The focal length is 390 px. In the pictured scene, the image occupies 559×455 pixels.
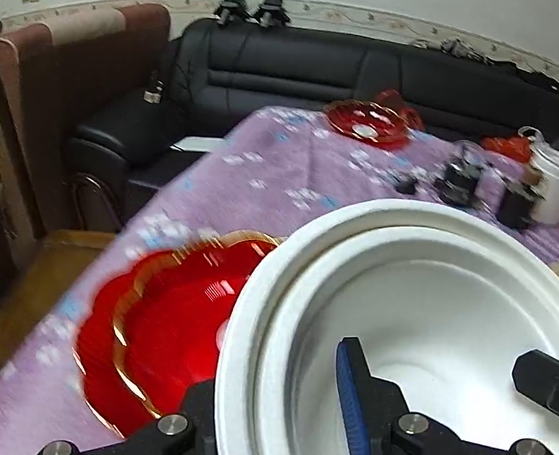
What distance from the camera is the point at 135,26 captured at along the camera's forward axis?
1.447 m

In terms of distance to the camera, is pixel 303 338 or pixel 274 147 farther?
pixel 274 147

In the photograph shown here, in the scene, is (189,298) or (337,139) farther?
(337,139)

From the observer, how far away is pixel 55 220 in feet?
4.371

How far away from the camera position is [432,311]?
0.456ft

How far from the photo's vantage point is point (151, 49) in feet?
5.314

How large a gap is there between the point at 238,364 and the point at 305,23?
1.856 meters

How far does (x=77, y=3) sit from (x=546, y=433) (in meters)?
2.498

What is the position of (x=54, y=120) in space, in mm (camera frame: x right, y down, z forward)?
(-796, -384, 1183)

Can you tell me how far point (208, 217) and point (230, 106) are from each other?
4.053 feet

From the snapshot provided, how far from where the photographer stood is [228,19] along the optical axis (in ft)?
5.146

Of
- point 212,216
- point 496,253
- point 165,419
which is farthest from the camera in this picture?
point 212,216

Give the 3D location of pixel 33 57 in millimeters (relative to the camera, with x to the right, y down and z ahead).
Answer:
(-779, -543, 967)

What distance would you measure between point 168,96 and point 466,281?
65.52 inches

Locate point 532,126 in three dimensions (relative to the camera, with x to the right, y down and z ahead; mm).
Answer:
(1090, -455, 1401)

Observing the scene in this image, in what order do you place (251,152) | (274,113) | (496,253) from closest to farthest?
1. (496,253)
2. (251,152)
3. (274,113)

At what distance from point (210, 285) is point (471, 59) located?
1.718 metres

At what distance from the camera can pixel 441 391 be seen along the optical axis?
0.136 m

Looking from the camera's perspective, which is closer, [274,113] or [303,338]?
[303,338]

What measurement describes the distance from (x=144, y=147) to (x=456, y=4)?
4.879 feet

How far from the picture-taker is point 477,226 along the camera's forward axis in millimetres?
134

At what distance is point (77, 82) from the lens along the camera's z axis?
4.008 feet

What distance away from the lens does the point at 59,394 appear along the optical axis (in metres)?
0.234
